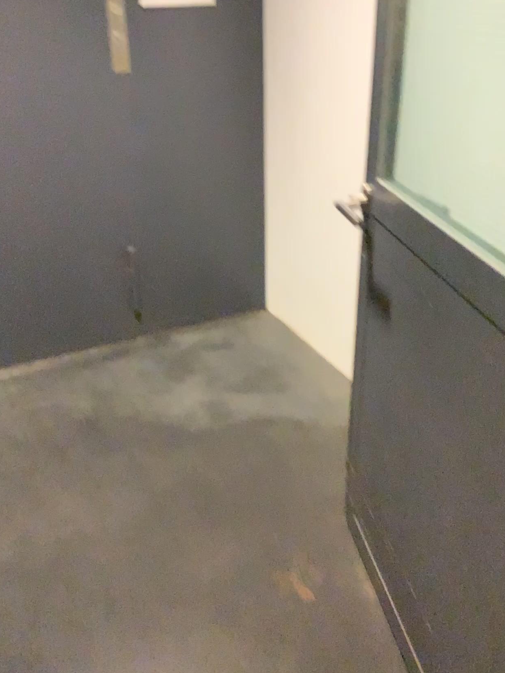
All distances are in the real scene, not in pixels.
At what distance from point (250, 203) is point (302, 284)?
0.45 meters

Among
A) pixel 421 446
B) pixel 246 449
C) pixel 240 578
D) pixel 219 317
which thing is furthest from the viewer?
pixel 219 317

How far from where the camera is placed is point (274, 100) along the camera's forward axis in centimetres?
273

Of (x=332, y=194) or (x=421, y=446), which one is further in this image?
(x=332, y=194)

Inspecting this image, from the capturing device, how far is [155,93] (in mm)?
2603

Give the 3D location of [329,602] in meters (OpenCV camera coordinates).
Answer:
(0.20, 0.69, 1.74)

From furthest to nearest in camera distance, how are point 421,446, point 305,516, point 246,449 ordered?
point 246,449 > point 305,516 > point 421,446

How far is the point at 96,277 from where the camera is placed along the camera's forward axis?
9.34 feet

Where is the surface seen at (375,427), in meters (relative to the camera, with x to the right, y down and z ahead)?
(0.30, 0.22, 1.62)

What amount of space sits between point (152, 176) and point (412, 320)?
1.75 meters

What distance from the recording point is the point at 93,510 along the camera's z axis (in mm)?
2050

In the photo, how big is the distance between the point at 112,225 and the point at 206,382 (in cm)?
78

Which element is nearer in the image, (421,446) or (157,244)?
(421,446)

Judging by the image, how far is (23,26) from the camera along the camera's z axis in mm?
2304

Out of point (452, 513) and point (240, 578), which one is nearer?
point (452, 513)

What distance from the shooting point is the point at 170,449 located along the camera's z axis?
2315 mm

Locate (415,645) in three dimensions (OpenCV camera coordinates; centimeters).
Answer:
(36, 68, 148)

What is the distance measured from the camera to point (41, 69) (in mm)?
2389

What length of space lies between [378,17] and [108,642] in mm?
1557

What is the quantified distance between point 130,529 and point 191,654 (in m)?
0.48

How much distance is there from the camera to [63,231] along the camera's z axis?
2689mm

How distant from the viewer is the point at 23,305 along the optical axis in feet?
9.04

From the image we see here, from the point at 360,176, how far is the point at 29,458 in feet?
4.96
